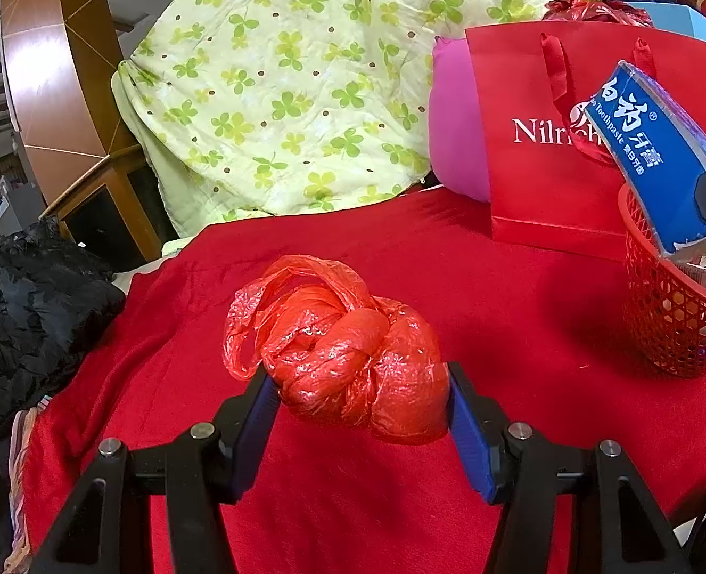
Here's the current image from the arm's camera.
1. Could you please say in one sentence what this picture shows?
A two-fingered gripper holds a bundled red plastic bag above a red cloth, with household items around it.
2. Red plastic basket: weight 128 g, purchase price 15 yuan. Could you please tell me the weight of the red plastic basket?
128 g
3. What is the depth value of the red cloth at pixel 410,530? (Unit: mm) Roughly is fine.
209 millimeters
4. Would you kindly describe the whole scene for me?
A gripper with black and blue fingers is holding a knotted red plastic bag over a surface covered in red cloth. Behind it are a pale green fabric with a clover-like pattern, a pink cushion and a red paper shopping bag. A blue toothpaste box sits in a red plastic basket on the right, and there is a shiny black item on the left.
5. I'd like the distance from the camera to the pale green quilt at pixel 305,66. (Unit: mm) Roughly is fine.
851 millimeters
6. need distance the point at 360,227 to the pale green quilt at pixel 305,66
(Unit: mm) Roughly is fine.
610 millimeters
